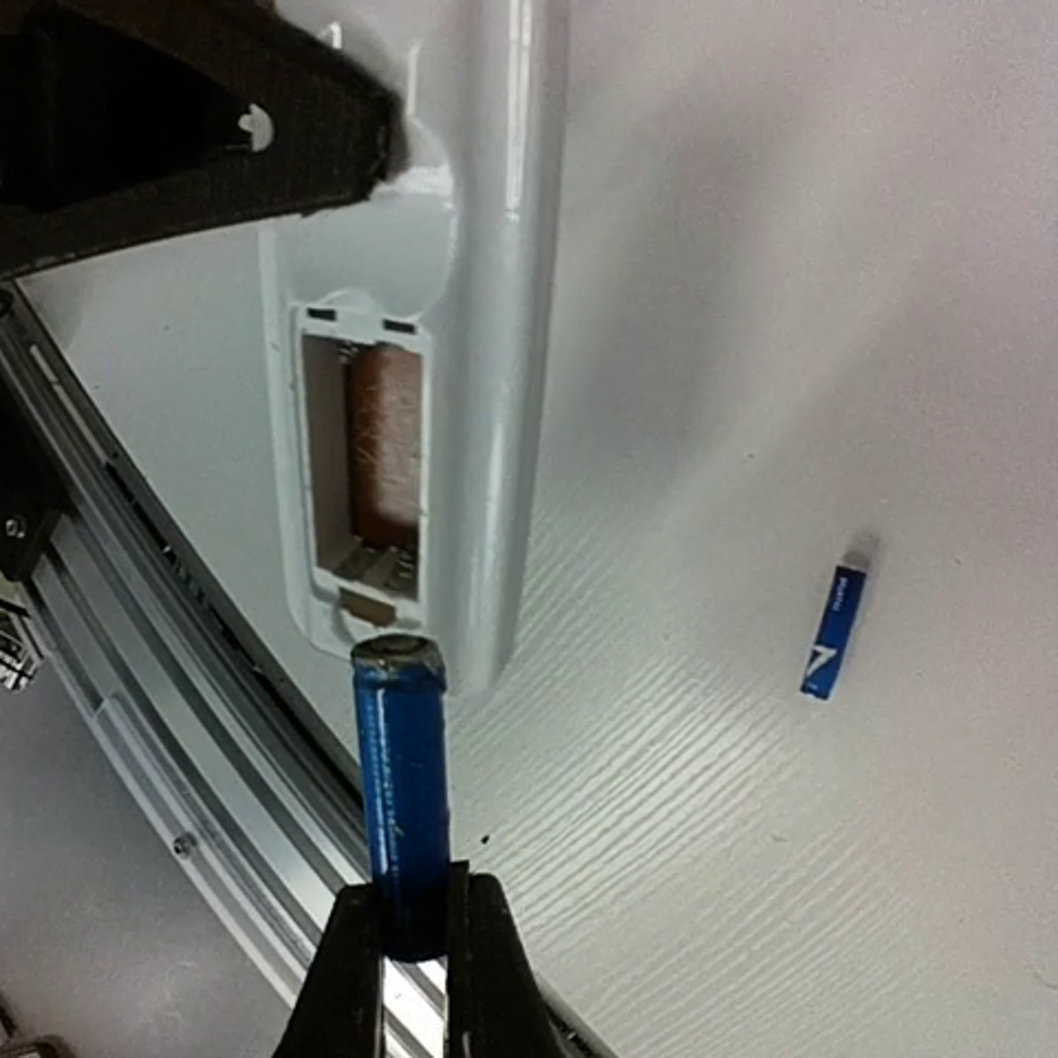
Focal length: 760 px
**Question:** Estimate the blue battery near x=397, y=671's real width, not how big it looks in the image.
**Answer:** 1.0cm.

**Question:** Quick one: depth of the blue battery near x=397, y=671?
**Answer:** 8.7cm.

